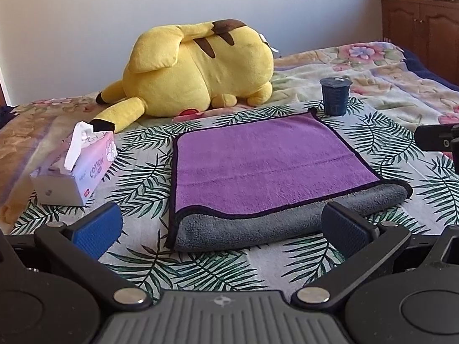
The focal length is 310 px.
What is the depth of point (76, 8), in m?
1.51
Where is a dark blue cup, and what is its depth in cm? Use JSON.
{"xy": [335, 87], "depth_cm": 57.7}
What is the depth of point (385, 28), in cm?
177.3
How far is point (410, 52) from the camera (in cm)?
101.3
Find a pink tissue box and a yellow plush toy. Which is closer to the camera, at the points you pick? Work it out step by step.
Pink tissue box: pixel (55, 187), depth ≈ 40.0 cm
Yellow plush toy: pixel (180, 69), depth ≈ 71.3 cm
Comparison: 40.0 < 71.3
Closer to the camera: pink tissue box
